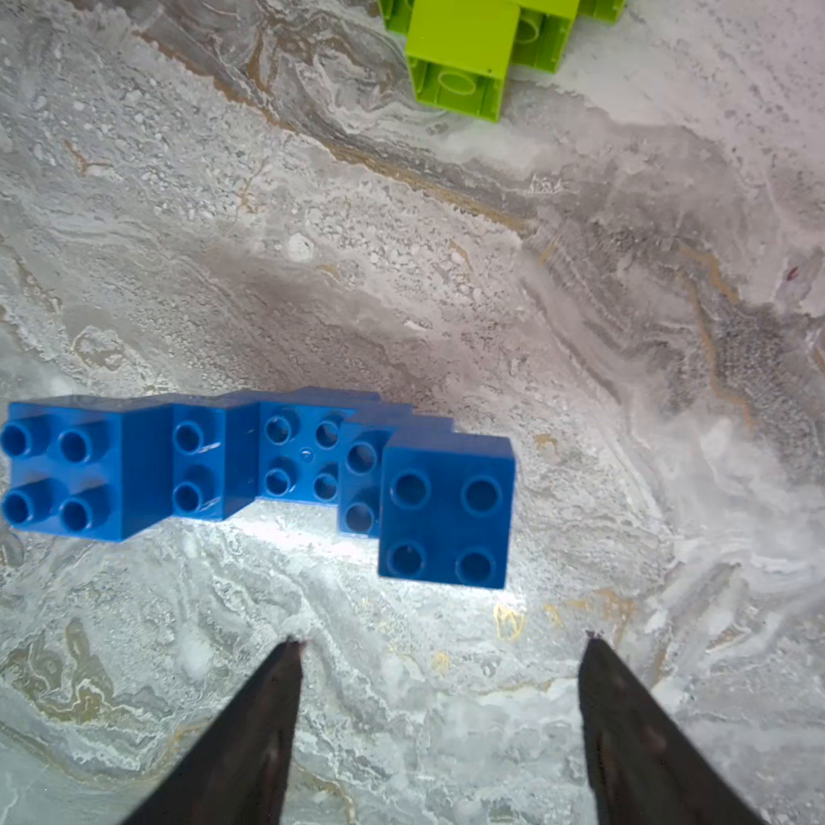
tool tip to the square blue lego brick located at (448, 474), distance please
About 3.7 centimetres straight-line.
